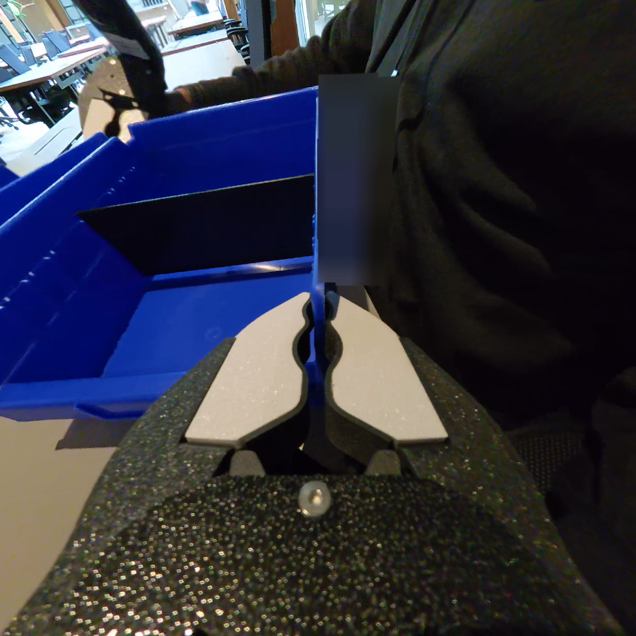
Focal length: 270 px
Tell me how much more distant the dark sleeve at (261, 76) is than the black divider at (206, 223). Use mm. Answer in JSON.
Answer: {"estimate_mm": 165}
Can you tell how far the empty blue bin at (192, 330) is from the camera in mm? Answer in JSON.
Answer: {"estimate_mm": 233}
Depth to the surface at (71, 370), please. Use mm. Answer in JSON.
Answer: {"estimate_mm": 197}
Straight-line distance, the surface at (76, 52) to the dark sleeve at (261, 76) in mm? Answer in JSON.
Answer: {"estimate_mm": 6116}
